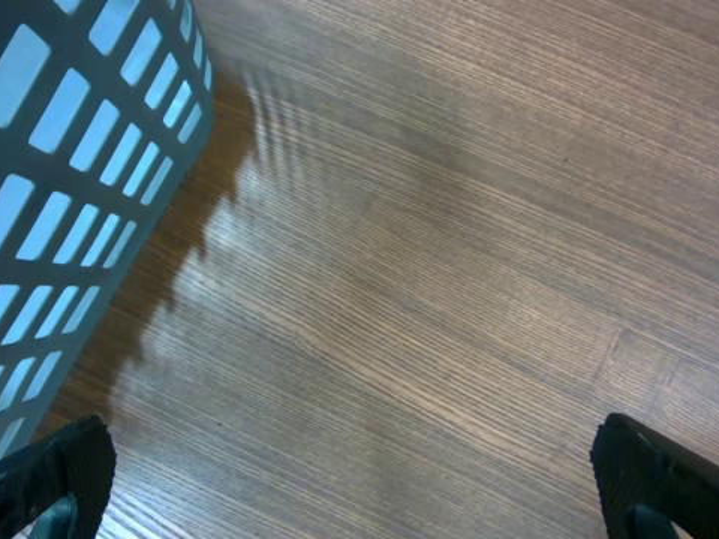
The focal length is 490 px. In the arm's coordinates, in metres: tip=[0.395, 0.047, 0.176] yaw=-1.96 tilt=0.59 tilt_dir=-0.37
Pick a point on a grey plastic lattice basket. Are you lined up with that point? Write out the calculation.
Grey plastic lattice basket: pixel (44, 95)
Spot straight below the gripper: (358, 371)
Error right in the image ≈ -0.091 m
Error up in the image ≈ 0.089 m
Image right, in the arm's axes = (cos(yaw), sin(yaw)) = (cos(-1.96), sin(-1.96)) = (-0.379, -0.925)
Image up, in the arm's axes = (-sin(yaw), cos(yaw)) = (0.925, -0.379)
Move = error right × image right + error up × image up = -0.091 × (-0.379, -0.925) + 0.089 × (0.925, -0.379) = (0.117, 0.050) m
New position = tip + move = (0.395, 0.047) + (0.117, 0.050) = (0.512, 0.097) m
Length of the move = √(0.117² + 0.050²) = 0.127 m
Lined up (within 0.02 m)? 0.127 ≥ 0.02, so no
